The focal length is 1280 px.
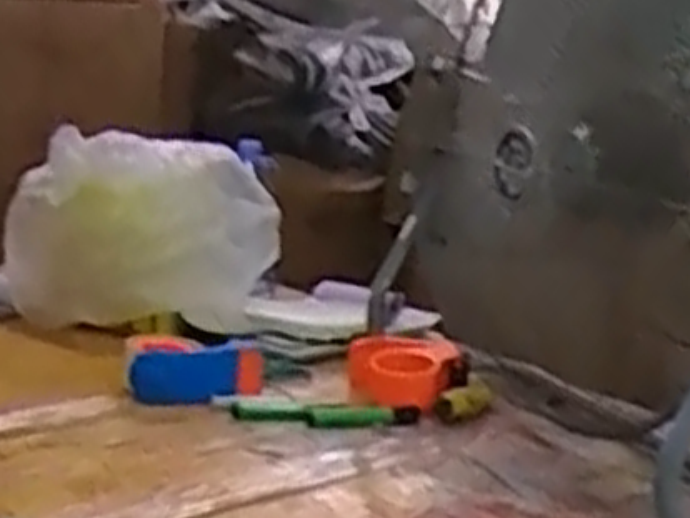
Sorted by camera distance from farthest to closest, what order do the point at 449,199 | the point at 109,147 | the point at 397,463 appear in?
1. the point at 109,147
2. the point at 449,199
3. the point at 397,463

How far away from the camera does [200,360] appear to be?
1420 millimetres

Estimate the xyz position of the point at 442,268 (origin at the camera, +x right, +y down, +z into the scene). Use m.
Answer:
(0.120, 0.012, 1.582)

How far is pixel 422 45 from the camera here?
9.555 feet

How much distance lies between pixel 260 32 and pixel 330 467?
6.002 ft

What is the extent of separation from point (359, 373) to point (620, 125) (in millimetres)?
432

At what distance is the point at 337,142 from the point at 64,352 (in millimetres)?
1237

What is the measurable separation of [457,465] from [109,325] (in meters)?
0.536

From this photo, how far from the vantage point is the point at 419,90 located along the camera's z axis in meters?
2.757

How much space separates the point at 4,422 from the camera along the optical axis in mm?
1279

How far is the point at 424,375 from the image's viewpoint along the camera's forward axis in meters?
1.474

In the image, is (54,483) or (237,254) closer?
(54,483)

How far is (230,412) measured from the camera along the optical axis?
4.545 ft

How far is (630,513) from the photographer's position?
48.23 inches

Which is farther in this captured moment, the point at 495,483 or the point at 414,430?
the point at 414,430

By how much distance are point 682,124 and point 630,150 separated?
5.5 cm

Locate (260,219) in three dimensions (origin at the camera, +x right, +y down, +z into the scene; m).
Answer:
(-0.111, -0.053, 1.681)

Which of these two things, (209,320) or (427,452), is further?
(209,320)

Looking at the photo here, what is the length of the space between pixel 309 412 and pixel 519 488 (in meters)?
0.254

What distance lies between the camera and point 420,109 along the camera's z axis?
277.9 centimetres

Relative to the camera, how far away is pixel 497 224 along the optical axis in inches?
52.35

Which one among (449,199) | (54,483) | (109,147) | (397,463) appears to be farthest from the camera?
(109,147)

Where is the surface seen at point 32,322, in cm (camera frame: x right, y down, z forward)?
(-40.9, 8.3, 165.9)
